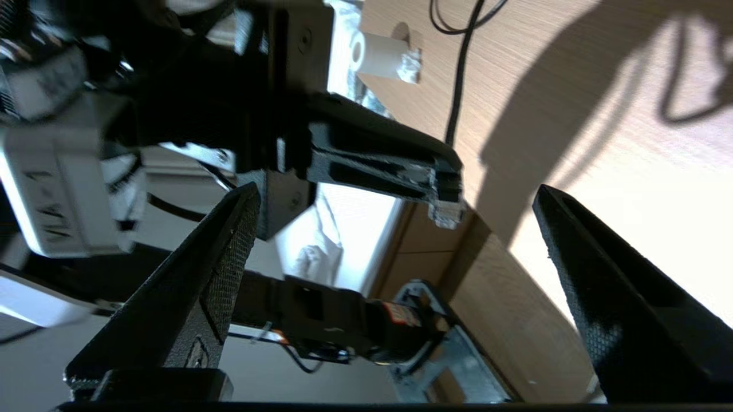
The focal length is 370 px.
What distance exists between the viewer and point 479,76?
0.50 metres

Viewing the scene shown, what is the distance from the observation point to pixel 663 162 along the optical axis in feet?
1.00

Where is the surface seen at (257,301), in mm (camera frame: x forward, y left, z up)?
(396, 120, -100)

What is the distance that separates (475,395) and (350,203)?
1135mm

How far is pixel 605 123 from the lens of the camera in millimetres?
346

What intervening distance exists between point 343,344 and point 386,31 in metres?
0.59

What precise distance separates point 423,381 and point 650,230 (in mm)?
333

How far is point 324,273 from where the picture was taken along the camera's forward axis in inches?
63.79

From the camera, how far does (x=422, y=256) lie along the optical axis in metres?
1.52

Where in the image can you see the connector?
(446, 212)

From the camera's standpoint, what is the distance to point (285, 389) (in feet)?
4.84

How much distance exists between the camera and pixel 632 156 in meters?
0.33

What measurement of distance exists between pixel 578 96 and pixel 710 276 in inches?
7.63

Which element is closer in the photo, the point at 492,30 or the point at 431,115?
the point at 492,30

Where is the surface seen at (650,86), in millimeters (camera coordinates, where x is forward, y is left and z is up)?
(311, -237, 104)

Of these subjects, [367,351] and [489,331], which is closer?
[367,351]

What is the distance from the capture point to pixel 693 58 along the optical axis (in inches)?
11.18

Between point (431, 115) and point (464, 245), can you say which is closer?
point (431, 115)
